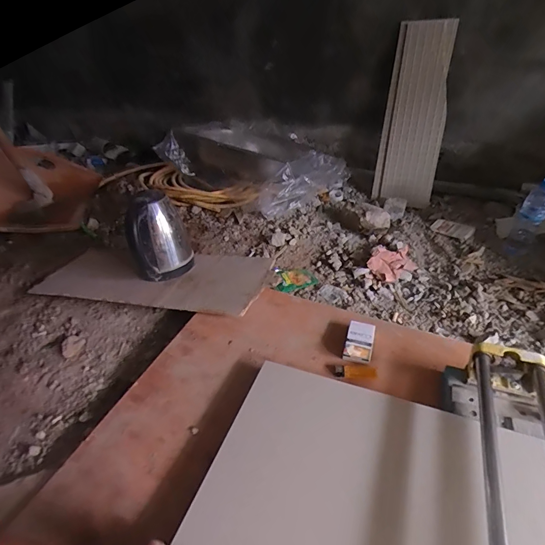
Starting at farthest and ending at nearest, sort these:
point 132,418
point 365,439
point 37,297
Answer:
point 37,297
point 132,418
point 365,439

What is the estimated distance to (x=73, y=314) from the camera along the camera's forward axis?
882mm

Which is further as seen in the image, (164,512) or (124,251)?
(124,251)

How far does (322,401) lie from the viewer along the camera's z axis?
23.16 inches

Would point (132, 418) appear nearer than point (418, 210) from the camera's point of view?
Yes

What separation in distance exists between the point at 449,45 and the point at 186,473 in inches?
48.93

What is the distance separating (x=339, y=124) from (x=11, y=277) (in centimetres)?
117.6

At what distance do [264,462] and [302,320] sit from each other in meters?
0.33

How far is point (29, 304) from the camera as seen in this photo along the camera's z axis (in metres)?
0.91

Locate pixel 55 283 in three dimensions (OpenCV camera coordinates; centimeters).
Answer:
(-57.1, 2.9, 93.3)

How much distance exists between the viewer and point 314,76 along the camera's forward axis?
1221 millimetres

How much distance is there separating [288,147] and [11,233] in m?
1.02

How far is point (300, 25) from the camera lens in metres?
1.13

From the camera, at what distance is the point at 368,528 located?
454 mm

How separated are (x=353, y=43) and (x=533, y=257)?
849 millimetres

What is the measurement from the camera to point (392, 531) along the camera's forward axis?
450 millimetres

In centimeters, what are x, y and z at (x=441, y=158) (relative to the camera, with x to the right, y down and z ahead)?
(57.7, -38.9, 121.3)

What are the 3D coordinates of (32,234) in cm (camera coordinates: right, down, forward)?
(-75.1, -11.8, 111.0)

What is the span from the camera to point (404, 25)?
103.9cm

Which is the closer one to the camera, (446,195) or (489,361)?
(489,361)

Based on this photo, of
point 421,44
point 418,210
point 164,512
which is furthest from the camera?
point 418,210

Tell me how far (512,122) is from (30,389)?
1456 millimetres

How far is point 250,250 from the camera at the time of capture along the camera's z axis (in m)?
1.08
